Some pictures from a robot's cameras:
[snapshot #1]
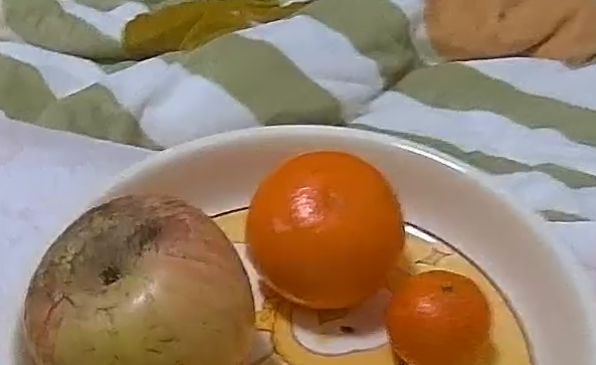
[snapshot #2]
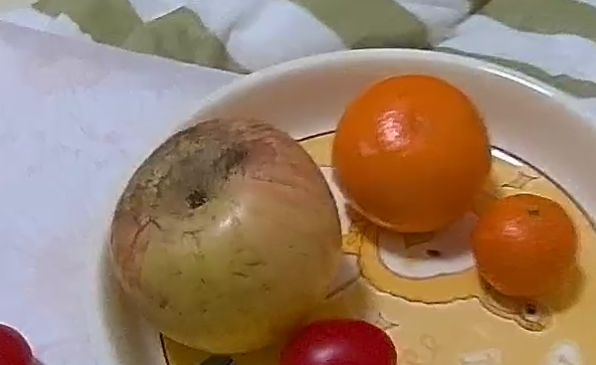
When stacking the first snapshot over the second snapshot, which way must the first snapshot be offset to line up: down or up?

up

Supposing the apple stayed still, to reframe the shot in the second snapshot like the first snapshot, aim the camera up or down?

up

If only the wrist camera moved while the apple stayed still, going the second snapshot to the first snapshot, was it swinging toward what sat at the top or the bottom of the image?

the top

